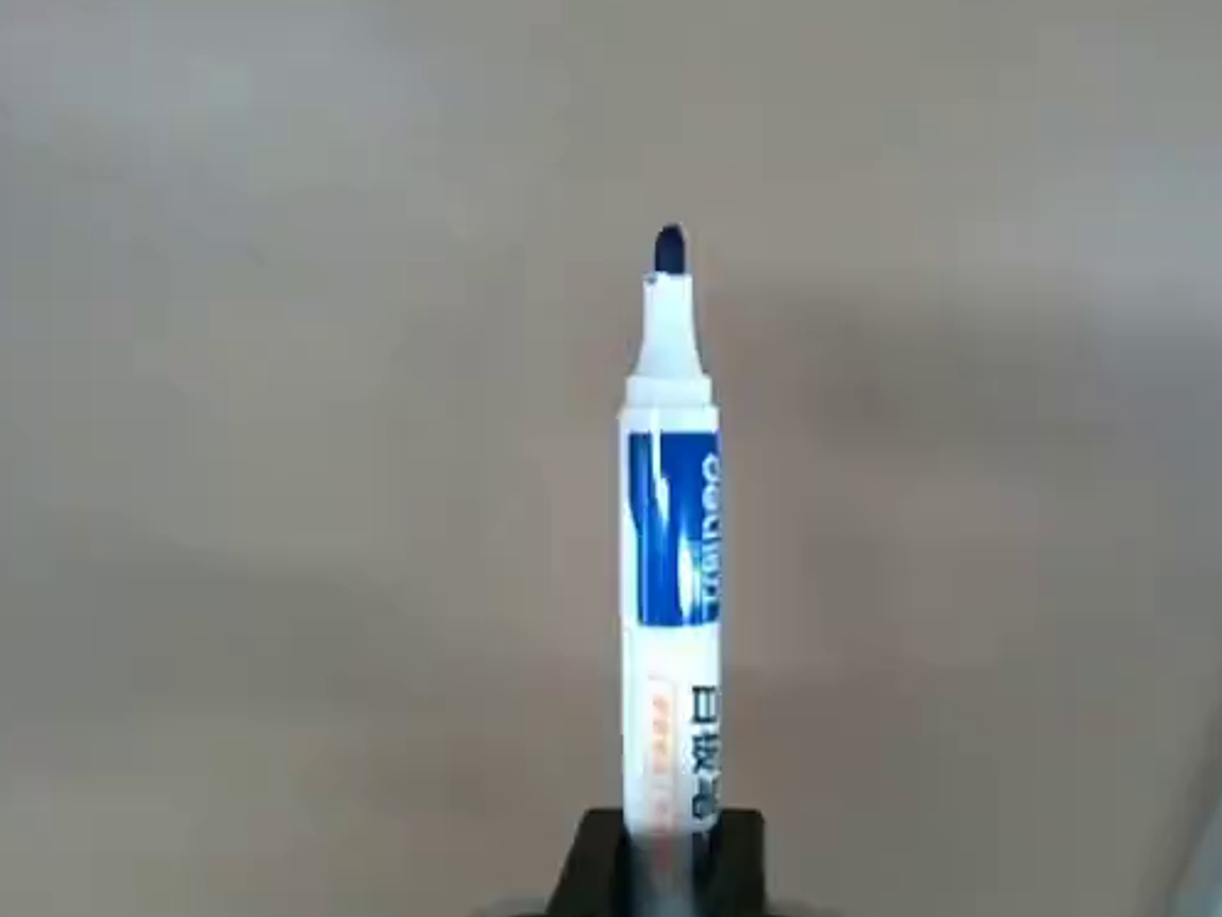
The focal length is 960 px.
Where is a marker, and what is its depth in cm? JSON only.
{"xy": [668, 462], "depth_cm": 13.1}
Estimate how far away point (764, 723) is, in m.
0.250
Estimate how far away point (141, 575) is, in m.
0.224
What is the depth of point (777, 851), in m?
0.262
